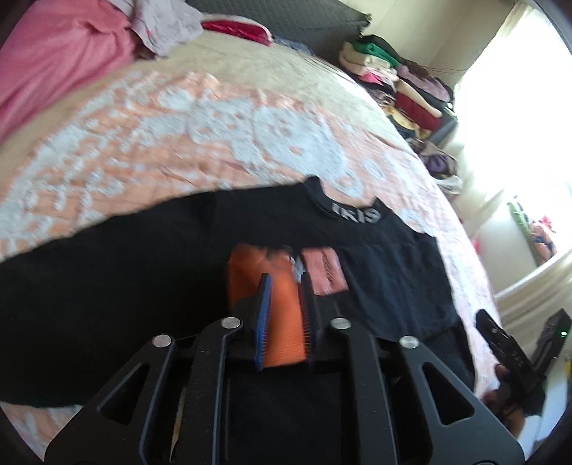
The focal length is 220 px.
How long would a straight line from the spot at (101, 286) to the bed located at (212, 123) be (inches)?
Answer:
10.9 in
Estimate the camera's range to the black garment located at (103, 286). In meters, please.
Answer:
0.121 m
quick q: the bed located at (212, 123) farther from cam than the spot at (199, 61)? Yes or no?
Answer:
no
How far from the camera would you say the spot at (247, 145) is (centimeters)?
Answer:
30.1 cm
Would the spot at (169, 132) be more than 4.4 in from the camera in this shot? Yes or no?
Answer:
yes
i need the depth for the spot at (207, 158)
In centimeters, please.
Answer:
25.0 cm
